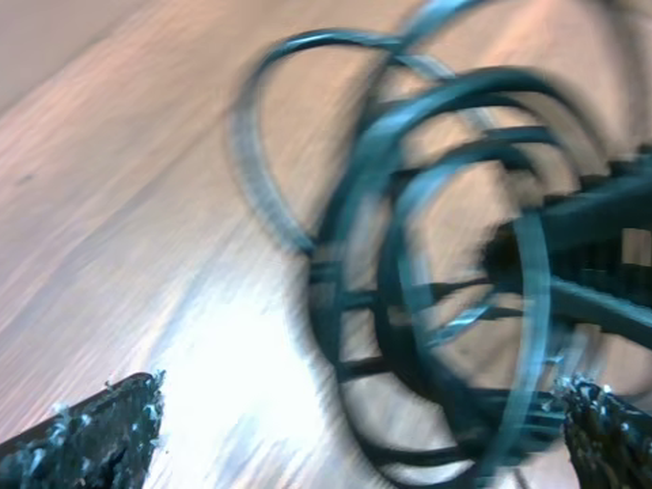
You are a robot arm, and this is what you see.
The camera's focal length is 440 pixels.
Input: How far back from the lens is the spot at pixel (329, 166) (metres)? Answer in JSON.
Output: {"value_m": 0.44}
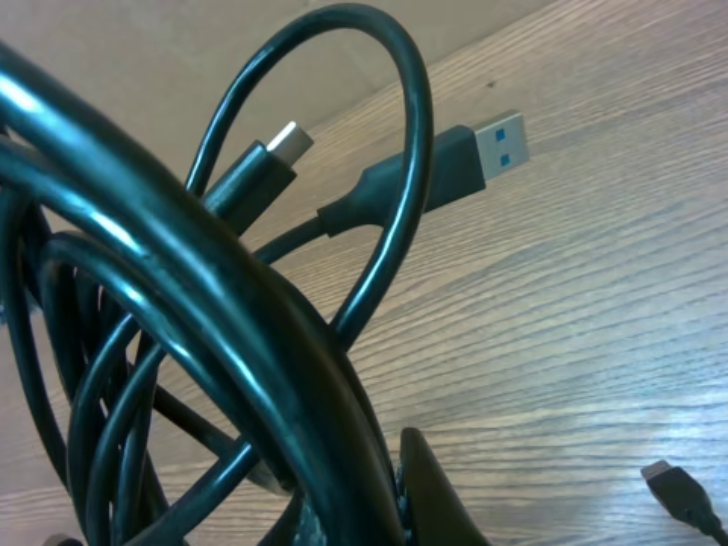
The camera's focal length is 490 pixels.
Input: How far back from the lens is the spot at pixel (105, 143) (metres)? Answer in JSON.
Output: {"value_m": 0.06}
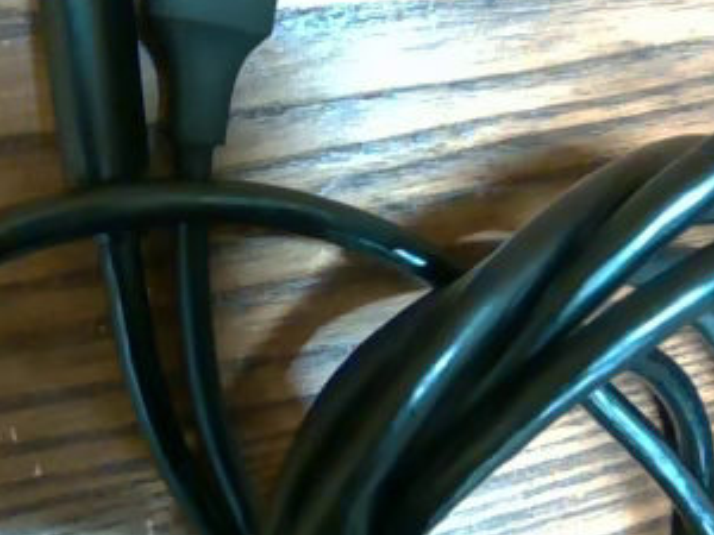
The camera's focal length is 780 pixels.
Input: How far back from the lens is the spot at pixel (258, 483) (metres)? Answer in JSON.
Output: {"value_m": 0.10}
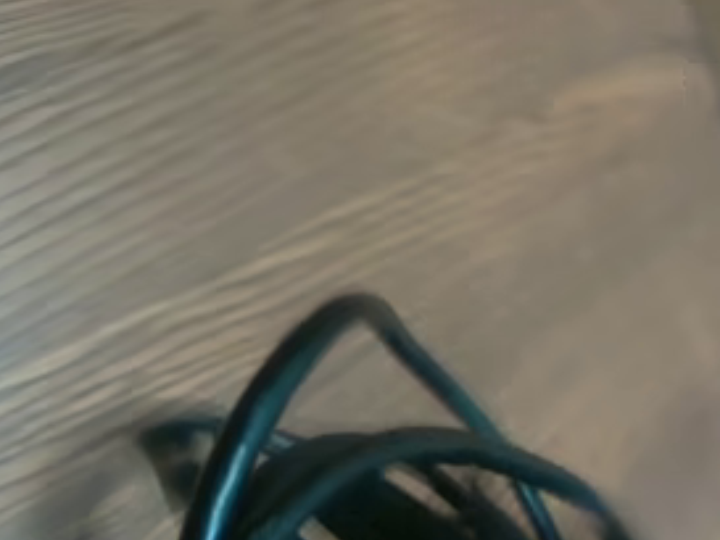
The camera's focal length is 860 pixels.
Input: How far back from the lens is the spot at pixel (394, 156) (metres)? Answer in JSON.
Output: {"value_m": 0.51}
